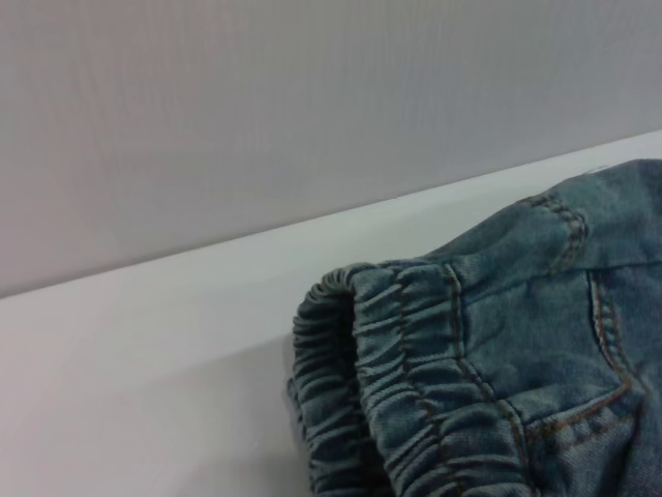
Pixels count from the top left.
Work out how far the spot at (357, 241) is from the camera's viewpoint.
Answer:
It's roughly 0.319 m from the lens.
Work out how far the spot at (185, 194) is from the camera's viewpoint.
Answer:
It's roughly 0.291 m from the lens.
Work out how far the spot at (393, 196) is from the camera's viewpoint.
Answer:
It's roughly 0.341 m from the lens.
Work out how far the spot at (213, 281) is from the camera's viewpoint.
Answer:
It's roughly 0.298 m from the lens.
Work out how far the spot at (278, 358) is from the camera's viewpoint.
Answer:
It's roughly 0.271 m from the lens.
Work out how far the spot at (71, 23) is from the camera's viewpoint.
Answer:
It's roughly 0.223 m from the lens.
